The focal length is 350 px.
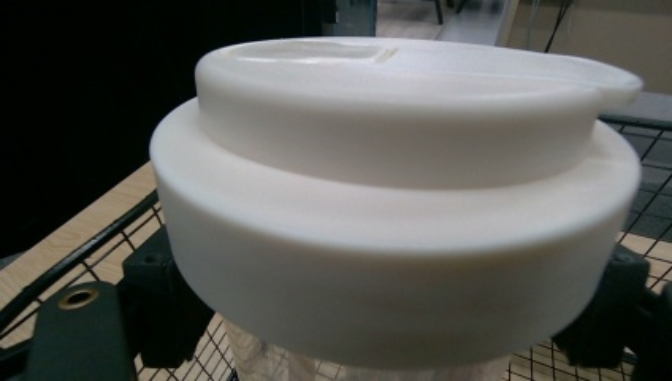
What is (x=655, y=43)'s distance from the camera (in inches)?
44.63

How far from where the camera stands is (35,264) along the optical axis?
313 millimetres

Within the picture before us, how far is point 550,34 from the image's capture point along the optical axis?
1172mm

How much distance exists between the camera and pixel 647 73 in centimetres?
118.7

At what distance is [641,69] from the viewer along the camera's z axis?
3.883ft

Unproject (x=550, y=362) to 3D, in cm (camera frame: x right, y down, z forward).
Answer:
(14.1, 11.3, 22.4)

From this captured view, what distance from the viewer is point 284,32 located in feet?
3.745

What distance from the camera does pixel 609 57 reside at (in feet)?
3.891

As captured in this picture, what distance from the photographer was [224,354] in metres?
0.236

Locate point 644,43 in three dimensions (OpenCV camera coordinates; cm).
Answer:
(102.7, -48.7, 114.1)

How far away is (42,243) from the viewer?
0.332 m

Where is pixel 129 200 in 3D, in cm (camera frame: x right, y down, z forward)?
(-22.8, 1.2, 37.9)
